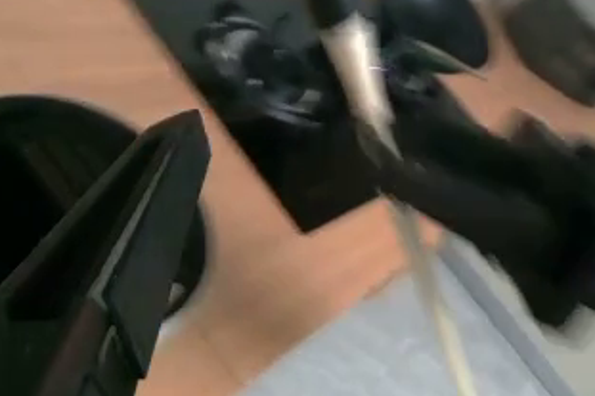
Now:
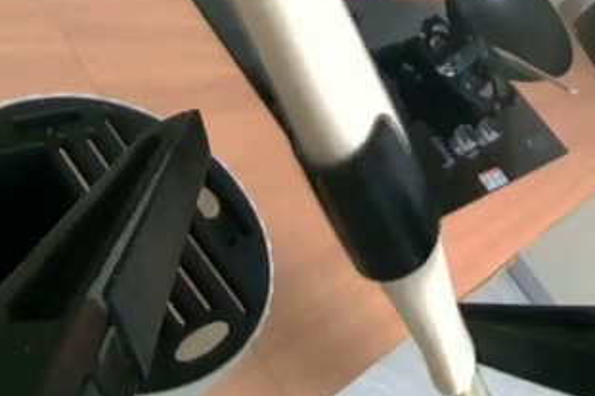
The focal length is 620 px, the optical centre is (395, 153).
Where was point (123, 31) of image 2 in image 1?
[59, 30]
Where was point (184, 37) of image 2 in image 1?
[119, 35]
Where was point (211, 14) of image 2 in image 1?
[144, 12]
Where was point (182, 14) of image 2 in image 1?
[116, 12]
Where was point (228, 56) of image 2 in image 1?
[163, 53]
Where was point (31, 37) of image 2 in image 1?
out of view
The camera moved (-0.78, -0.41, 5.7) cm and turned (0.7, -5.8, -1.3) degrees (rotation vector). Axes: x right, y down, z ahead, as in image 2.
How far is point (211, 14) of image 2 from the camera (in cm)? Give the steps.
In image 1: (144, 12)
Lens distortion: small
Corrected for the turn = (144, 12) rotated by (-0.7, 5.8, 1.3) degrees = (218, 20)
Shift in x = 218 − 211 = 7 px, too small to triangulate
Depth by eye ≈ 77.4 cm
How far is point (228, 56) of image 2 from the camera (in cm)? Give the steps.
In image 1: (163, 53)
Lens distortion: small
Corrected for the turn = (163, 53) rotated by (-0.7, 5.8, 1.3) degrees = (235, 59)
Shift in x = 235 − 228 = 7 px, too small to triangulate
Depth by eye ≈ 74.5 cm
